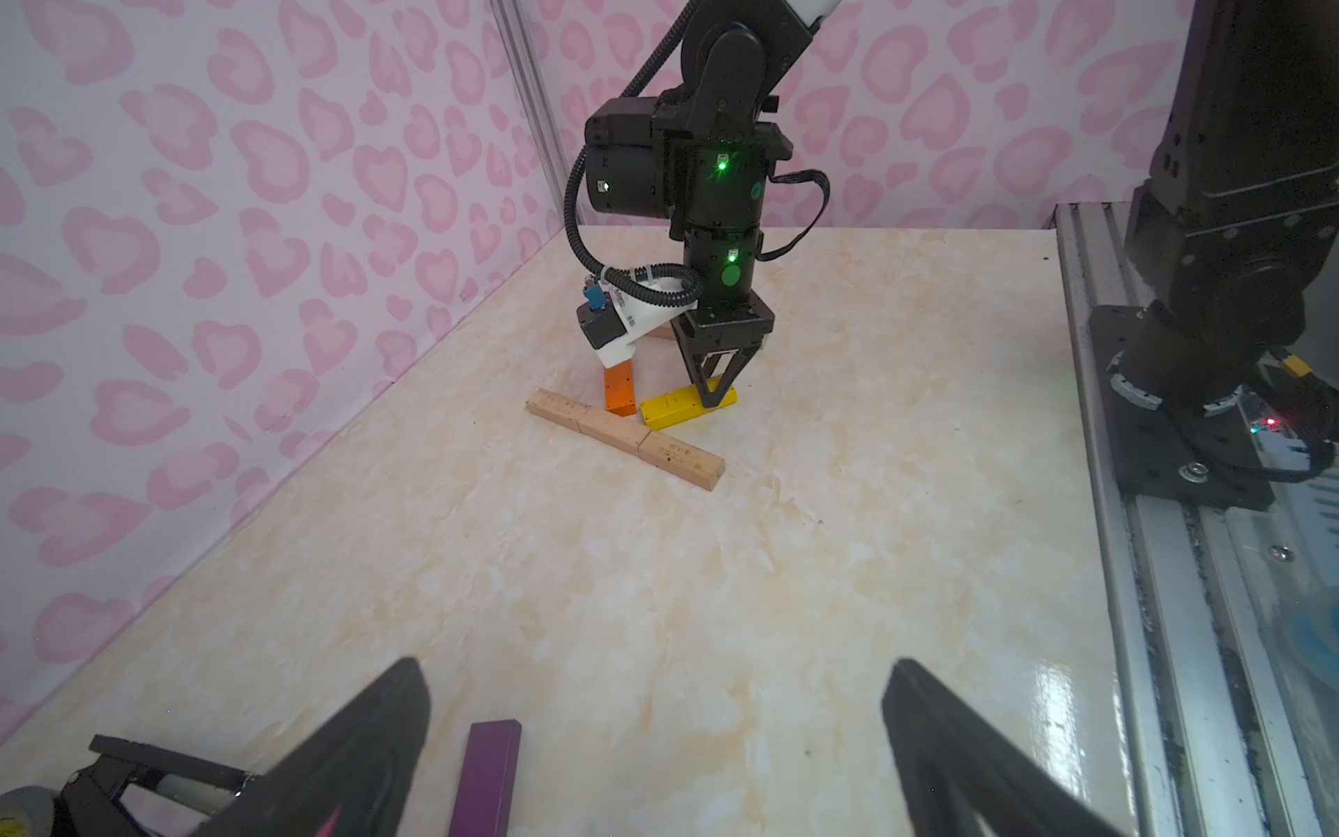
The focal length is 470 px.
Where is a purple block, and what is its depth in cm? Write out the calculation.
Location: (486, 778)
Edge pixels: (460, 775), (514, 782)
Apparent size = sqrt((514 - 460)^2 + (782 - 775)^2) = 54 px
True size: about 3.3 cm
Depth = focal length * true size / apparent size = 470 * 3.3 / 54 = 28.7 cm
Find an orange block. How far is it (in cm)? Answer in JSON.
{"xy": [620, 387], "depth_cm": 48.6}
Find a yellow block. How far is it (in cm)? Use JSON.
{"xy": [677, 408], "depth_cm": 44.6}
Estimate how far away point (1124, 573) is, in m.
0.286
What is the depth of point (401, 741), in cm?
8.6
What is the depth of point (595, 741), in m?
0.285
